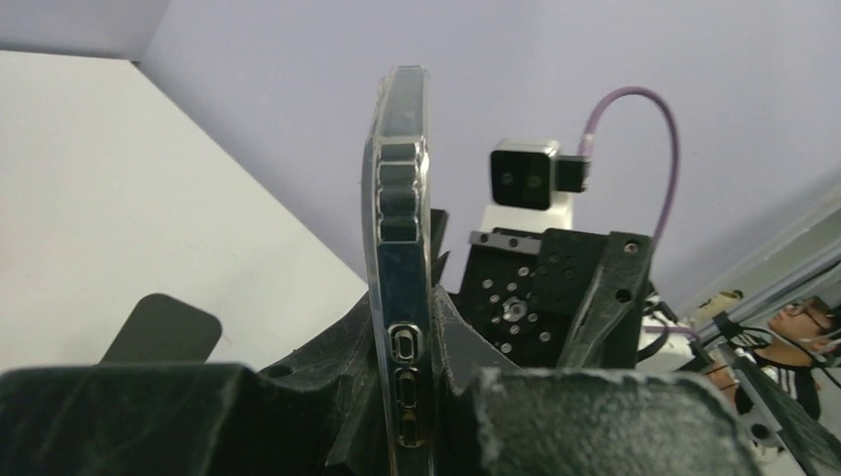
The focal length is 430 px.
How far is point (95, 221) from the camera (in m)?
0.488
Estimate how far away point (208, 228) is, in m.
0.606
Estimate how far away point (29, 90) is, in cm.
54.5
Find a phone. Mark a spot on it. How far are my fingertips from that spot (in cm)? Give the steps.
Where the fingertips would meet: at (412, 290), depth ~ 14.9 cm
Phone: at (402, 297), depth ~ 7.6 cm
Forward = object depth - fingertip depth = 7.6 - 14.9 = -7.3 cm
Right of the fingertips ~ 0.0 cm
Down from the fingertips ~ -0.7 cm
Total distance = sqrt(forward**2 + right**2 + down**2) = sqrt((-7.3)**2 + 0.0**2 + (-0.7)**2) = 7.3 cm
